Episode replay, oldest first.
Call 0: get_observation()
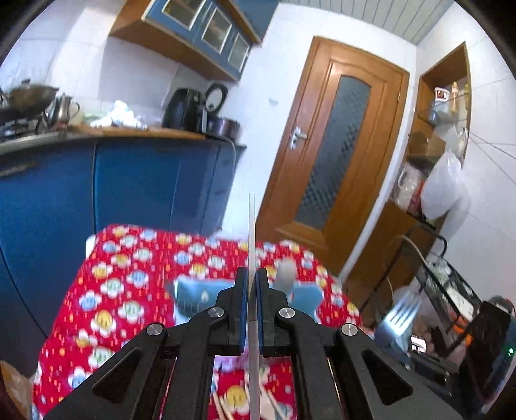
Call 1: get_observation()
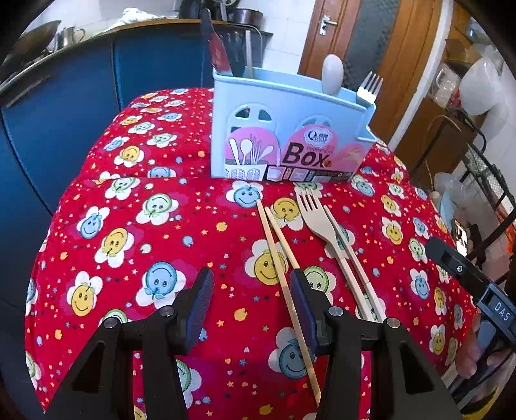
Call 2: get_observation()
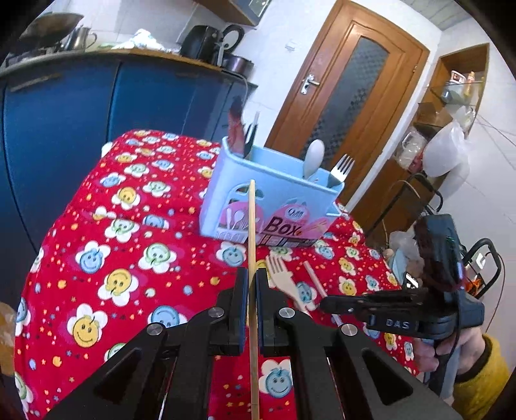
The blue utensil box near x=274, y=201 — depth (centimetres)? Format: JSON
{"result_cm": 22.2}
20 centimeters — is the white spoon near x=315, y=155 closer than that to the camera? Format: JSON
{"result": false}
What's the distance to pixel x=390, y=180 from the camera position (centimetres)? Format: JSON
{"result_cm": 109.8}
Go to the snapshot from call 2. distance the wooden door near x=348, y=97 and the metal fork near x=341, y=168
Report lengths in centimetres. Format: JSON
{"result_cm": 136.9}
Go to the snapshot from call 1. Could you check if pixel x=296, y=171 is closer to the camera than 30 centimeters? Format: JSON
{"result": true}
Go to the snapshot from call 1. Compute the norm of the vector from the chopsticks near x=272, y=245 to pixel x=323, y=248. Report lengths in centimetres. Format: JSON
{"result_cm": 4.8}
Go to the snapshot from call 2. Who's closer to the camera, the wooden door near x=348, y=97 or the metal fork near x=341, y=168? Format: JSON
{"result": "metal fork"}
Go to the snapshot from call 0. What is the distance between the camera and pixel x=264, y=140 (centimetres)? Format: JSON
{"result_cm": 149.2}
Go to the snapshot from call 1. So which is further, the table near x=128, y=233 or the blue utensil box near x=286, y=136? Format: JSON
{"result": "blue utensil box"}
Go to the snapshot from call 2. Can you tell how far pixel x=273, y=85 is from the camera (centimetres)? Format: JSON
{"result_cm": 131.2}
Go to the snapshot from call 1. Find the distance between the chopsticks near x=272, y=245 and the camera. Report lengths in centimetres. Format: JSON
{"result_cm": 16.1}
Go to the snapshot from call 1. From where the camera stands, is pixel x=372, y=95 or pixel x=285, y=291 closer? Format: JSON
{"result": "pixel x=285, y=291"}
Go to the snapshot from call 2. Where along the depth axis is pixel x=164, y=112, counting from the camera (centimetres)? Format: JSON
{"result_cm": 69.9}
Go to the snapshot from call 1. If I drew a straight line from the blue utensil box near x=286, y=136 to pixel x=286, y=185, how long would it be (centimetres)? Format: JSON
{"result_cm": 5.9}
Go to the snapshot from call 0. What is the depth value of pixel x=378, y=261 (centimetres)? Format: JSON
{"result_cm": 109.4}
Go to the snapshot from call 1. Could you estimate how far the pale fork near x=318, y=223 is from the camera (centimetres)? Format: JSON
{"result_cm": 18.1}
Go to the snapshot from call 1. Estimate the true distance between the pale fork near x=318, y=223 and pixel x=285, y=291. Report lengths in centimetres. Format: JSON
{"result_cm": 7.5}
